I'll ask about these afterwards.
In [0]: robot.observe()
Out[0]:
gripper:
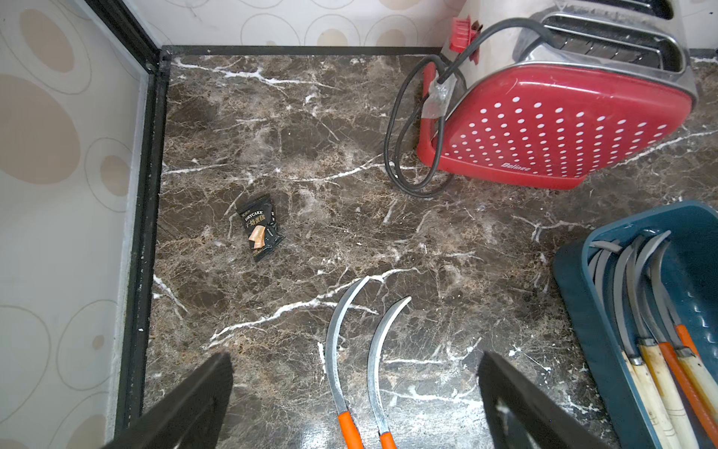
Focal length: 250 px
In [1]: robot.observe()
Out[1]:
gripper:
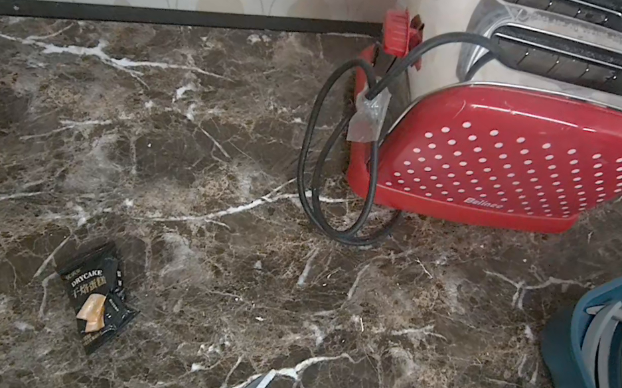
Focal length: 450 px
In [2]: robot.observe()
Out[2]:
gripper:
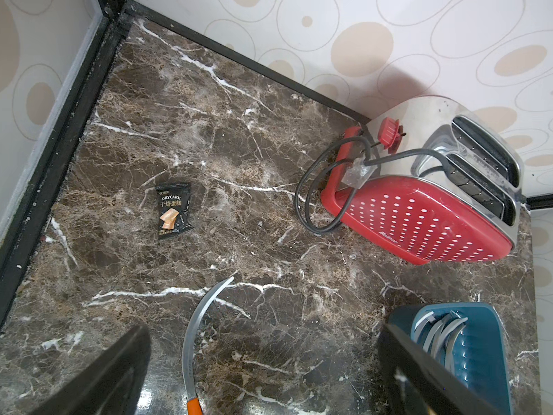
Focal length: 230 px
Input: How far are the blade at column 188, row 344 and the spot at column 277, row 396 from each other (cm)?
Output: Around 17.0 centimeters.
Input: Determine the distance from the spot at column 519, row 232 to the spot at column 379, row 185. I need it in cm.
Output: Approximately 65.9 centimeters.
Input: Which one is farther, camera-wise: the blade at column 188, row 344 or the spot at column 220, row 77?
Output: The spot at column 220, row 77, by depth.
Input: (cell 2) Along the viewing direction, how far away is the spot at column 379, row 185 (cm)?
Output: About 34.4 centimeters from the camera.
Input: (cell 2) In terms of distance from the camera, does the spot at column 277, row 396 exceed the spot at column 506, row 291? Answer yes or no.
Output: No
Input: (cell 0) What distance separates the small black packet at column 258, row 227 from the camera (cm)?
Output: Looks like 35.4 centimeters.
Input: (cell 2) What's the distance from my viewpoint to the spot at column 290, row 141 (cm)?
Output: 46.3 centimeters.
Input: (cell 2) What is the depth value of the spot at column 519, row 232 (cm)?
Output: I'd estimate 70.2 centimeters.
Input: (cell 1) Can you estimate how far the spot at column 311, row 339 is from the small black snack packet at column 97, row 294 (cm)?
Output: ~19.7 centimeters
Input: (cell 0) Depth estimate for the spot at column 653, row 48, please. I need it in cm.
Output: Somewhere near 26.9 centimeters.
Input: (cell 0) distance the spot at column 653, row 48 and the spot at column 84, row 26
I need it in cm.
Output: That's roughly 70.8 centimeters.
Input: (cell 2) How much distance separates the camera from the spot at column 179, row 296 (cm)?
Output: Depth: 34.7 centimeters.
